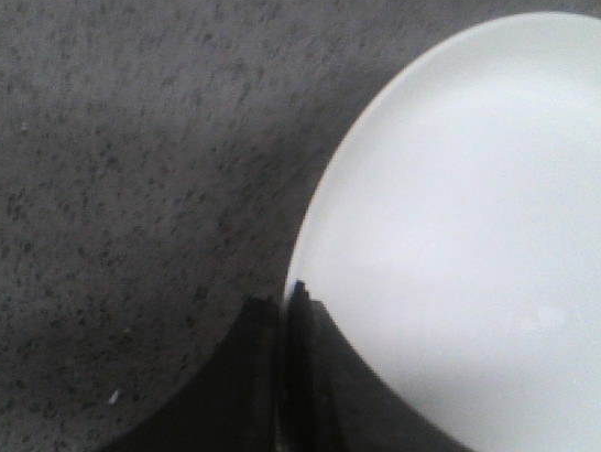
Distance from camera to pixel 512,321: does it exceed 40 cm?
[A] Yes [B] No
[B]
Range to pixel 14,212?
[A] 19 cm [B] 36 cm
[A]
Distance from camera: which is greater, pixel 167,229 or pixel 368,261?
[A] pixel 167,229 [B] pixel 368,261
[A]
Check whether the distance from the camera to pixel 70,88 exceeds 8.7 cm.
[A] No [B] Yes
[B]
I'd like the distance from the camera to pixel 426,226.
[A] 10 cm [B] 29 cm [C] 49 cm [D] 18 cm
[D]
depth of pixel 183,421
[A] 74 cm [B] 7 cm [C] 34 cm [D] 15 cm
[B]
